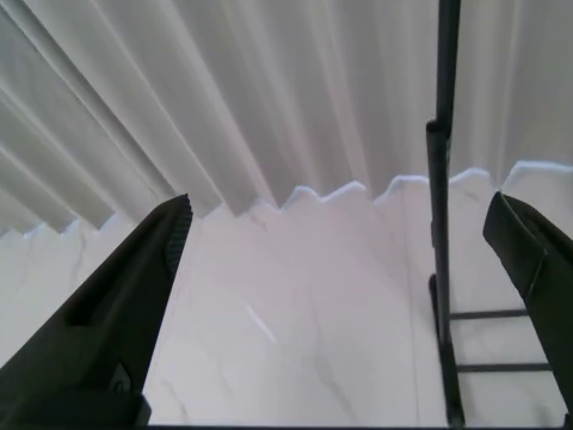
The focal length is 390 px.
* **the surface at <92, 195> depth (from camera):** 161cm.
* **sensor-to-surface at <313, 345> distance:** 111cm.
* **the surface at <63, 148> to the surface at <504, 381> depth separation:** 41cm.
